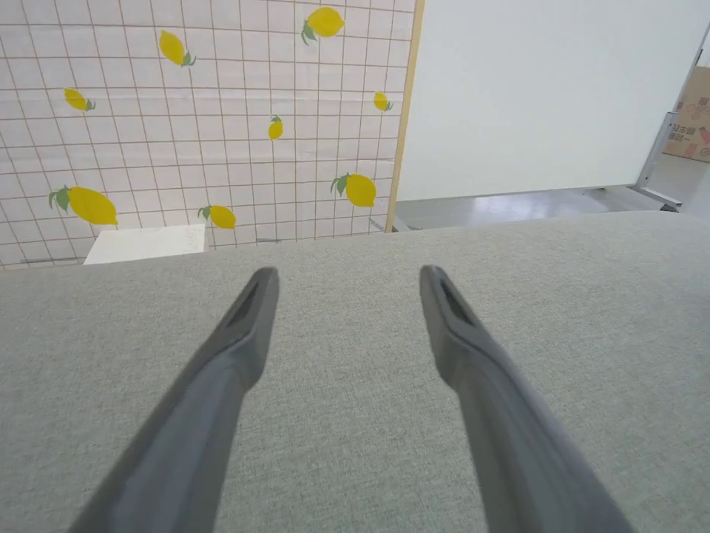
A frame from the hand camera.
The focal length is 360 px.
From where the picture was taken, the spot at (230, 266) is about 32.4 centimetres away.
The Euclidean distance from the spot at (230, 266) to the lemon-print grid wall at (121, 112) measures 55.2 centimetres.
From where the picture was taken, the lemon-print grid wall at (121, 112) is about 64.9 centimetres away.
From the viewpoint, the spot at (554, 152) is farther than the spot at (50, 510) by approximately 111.7 centimetres.
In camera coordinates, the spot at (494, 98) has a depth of 107.4 centimetres.
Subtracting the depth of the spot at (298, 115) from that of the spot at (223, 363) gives -68.3 centimetres.
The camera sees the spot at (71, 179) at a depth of 68.6 centimetres.
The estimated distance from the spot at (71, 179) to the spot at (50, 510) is 75.4 centimetres.
